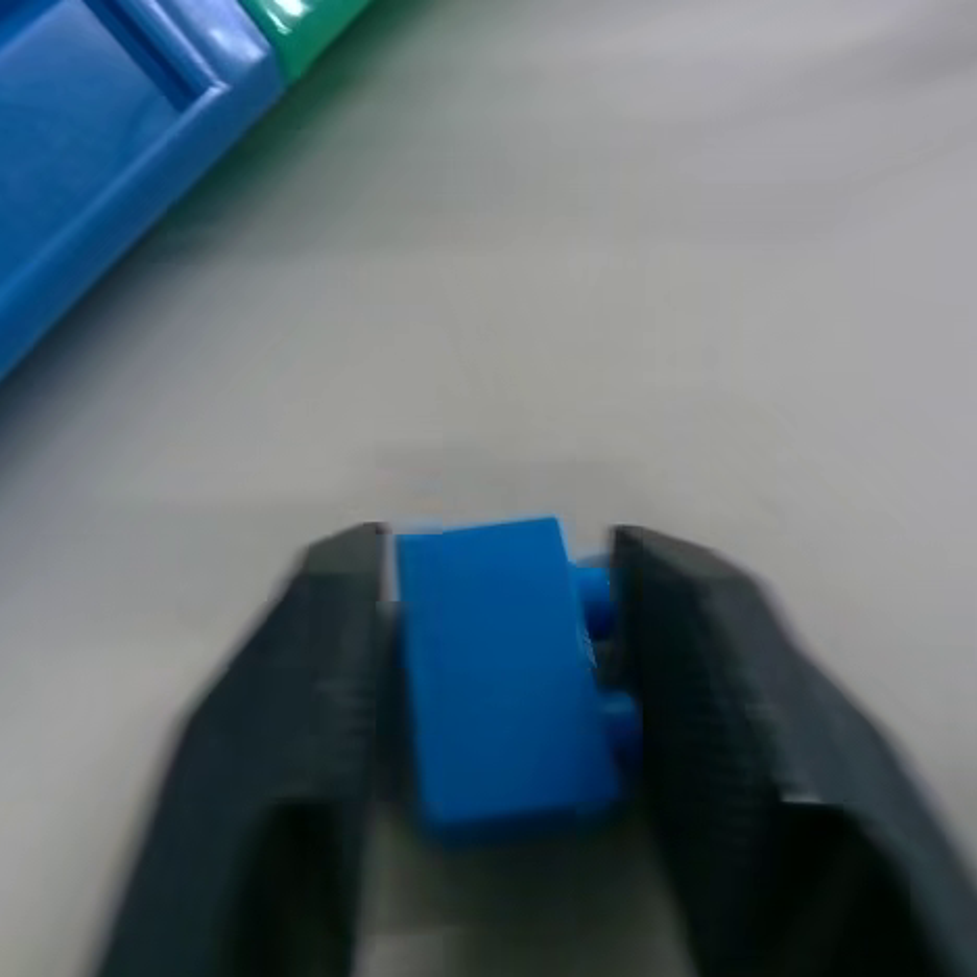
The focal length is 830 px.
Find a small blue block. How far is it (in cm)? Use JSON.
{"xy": [493, 666], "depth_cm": 8.2}
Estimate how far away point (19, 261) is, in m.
0.097
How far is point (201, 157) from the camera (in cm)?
11.3
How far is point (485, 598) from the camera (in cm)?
8.6
